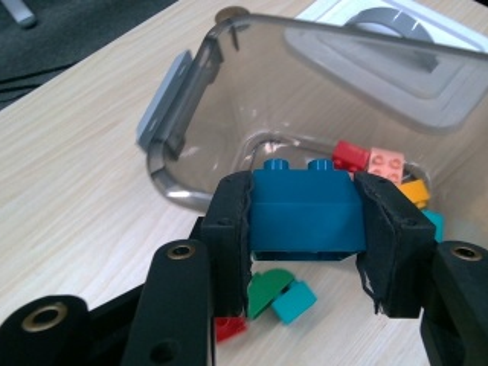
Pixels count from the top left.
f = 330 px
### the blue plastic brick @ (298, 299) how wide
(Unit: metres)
0.018

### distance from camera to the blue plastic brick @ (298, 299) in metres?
0.256

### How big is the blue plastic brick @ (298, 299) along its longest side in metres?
0.031

